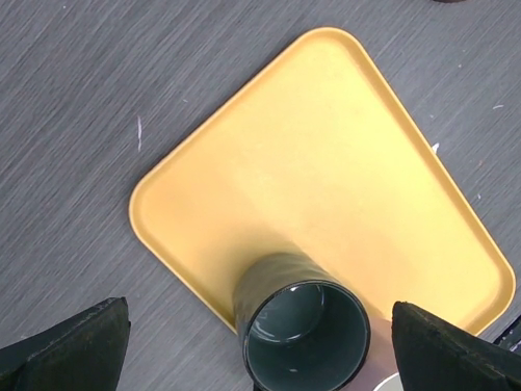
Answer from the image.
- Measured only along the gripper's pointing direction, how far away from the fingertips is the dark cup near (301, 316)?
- 123 millimetres.
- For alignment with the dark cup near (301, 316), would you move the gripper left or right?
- Right.
